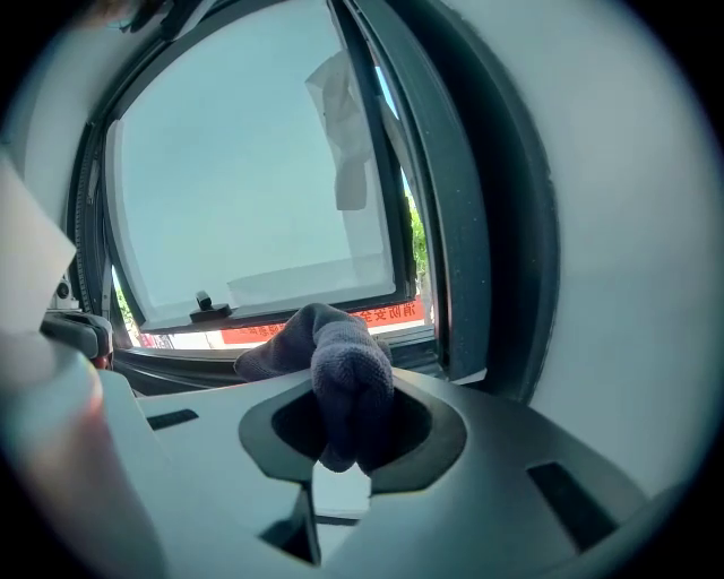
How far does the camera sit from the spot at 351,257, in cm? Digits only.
28.7

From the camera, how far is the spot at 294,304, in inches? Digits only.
11.5

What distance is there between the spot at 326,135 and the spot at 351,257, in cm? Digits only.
19.8

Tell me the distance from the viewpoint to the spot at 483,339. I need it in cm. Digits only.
9.4

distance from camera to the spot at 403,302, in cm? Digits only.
26.4

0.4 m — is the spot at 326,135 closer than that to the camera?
Yes.

